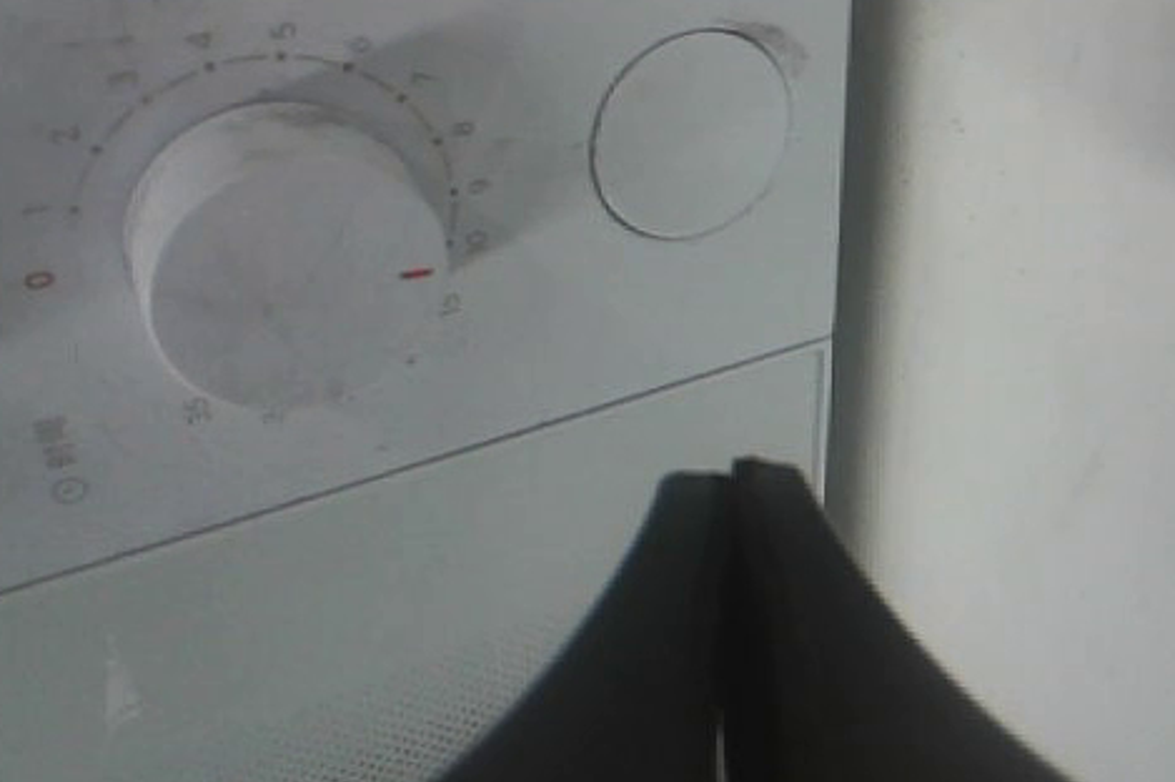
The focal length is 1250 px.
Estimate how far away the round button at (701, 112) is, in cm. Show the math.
Real span ≈ 3.5 cm
Opposite edges: (641, 233), (741, 34)
Span in the image = √((741 − 641)² + (233 − 34)²) = 223 px
Distance = focal length × real span ÷ span in the image = 1250 × 3.5 ÷ 223 = 19.6 cm
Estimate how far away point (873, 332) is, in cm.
24.7
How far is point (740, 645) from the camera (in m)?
0.10
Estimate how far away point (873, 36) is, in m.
0.23
